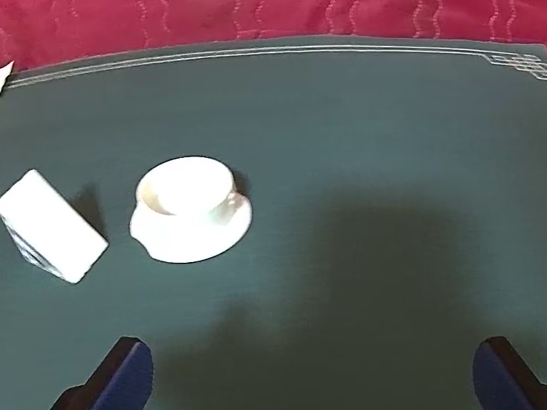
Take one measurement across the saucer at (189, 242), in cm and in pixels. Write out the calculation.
Actual span ≈ 6.5 cm
Opposite edges: (131, 235), (249, 225)
Span in pixels = √((249 − 131)² + (235 − 225)²) = 118 px
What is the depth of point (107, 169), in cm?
27.4
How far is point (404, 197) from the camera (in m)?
0.26
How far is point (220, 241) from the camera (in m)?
0.22
